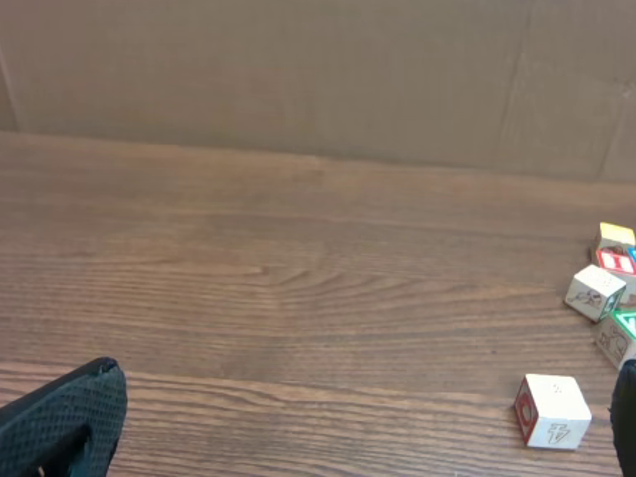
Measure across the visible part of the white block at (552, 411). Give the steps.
Physical size ~ 4.3 cm
Endpoints: (514, 409), (590, 414)
Apparent size = sqrt((590 - 514)**2 + (414 - 409)**2) = 76 px
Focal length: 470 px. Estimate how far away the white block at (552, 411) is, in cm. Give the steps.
Distance = focal length * physical size / apparent size = 470 * 4.3 / 76 = 26.6 cm
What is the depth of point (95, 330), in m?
0.321
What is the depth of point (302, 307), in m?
0.358
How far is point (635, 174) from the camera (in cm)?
61.4
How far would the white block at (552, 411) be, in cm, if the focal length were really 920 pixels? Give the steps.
Distance = focal length * physical size / apparent size = 920 * 4.3 / 76 = 52.1 cm
